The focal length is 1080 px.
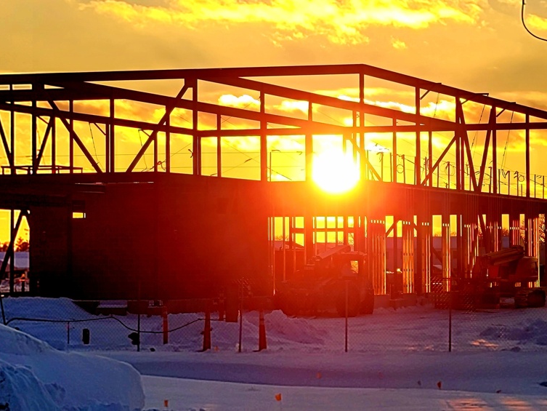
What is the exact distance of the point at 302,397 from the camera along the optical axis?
58.0ft

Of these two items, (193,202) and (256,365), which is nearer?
(256,365)

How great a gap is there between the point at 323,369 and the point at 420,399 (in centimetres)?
596

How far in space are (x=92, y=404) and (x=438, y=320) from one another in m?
28.0

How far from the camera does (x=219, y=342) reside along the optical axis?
2849 centimetres

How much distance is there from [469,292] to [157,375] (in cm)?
2643

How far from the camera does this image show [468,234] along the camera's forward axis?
193 feet

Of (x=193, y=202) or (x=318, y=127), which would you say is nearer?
(x=193, y=202)

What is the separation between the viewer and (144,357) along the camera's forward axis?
25013 millimetres

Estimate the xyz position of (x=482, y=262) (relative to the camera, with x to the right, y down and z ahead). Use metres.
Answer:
(9.33, 2.56, 48.11)

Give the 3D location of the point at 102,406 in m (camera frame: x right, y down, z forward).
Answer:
(-1.97, 2.32, 12.54)

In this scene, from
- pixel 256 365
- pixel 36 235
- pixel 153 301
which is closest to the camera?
pixel 256 365

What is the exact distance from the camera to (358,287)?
4091 cm

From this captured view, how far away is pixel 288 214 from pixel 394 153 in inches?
259

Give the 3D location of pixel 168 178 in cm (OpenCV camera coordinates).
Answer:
(-424, -108, 4370)

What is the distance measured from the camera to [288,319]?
31436mm

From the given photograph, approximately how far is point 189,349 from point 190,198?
19773mm

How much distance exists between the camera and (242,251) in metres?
48.8

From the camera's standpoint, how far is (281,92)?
168ft

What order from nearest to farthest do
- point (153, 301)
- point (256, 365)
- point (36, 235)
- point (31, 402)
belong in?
point (31, 402) → point (256, 365) → point (153, 301) → point (36, 235)

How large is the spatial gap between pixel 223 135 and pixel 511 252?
2048 centimetres

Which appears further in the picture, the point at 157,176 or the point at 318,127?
the point at 318,127

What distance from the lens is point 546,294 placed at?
6364 cm
